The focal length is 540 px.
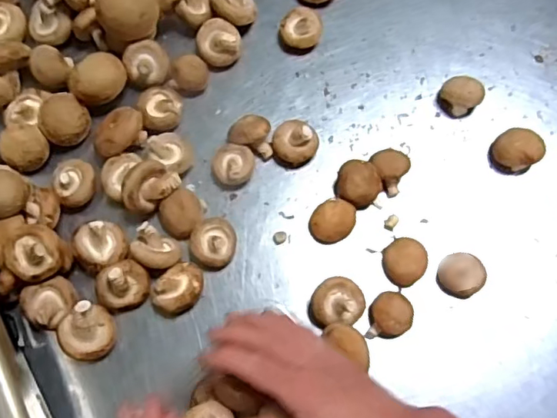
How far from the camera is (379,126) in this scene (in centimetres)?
57.0

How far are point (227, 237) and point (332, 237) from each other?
0.327 ft

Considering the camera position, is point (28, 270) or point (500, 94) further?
point (500, 94)

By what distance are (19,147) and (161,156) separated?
0.461 ft

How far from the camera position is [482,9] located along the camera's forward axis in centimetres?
62.8

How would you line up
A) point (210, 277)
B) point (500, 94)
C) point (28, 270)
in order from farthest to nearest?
point (500, 94), point (210, 277), point (28, 270)

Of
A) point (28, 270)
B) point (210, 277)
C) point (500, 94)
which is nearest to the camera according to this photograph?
point (28, 270)

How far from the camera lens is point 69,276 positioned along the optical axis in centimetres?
51.8

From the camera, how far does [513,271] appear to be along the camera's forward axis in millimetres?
515

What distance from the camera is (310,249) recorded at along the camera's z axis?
20.65 inches

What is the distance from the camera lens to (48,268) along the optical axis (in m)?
0.477

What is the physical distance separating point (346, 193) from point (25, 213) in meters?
0.310

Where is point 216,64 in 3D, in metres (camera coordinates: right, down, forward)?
(-0.067, -0.157, 0.586)

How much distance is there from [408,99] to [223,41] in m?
0.207

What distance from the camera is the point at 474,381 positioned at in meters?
0.484

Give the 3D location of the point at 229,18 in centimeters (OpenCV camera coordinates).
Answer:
(-5.3, -20.7, 58.4)

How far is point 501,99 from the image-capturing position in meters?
0.578

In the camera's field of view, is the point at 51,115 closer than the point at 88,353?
No

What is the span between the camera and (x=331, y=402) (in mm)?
377

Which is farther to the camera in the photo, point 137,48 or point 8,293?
point 137,48

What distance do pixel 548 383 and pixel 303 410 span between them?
247 mm

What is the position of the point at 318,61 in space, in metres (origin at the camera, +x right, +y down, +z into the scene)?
(0.045, -0.165, 0.600)

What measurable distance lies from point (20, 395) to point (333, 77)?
0.427 meters
